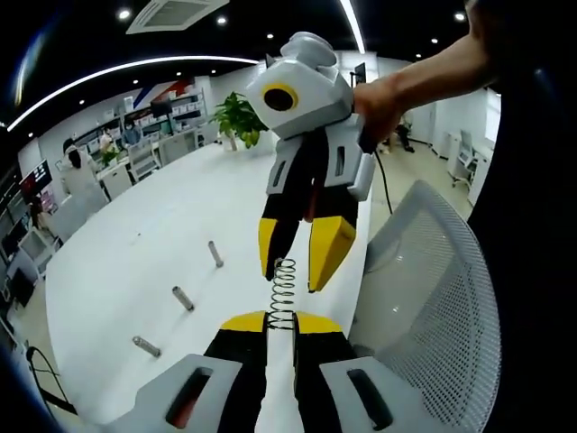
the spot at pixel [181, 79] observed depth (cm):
430.0
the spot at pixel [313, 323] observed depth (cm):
8.9
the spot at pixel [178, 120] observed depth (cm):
472.0
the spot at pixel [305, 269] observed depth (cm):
32.5
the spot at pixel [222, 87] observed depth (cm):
535.2
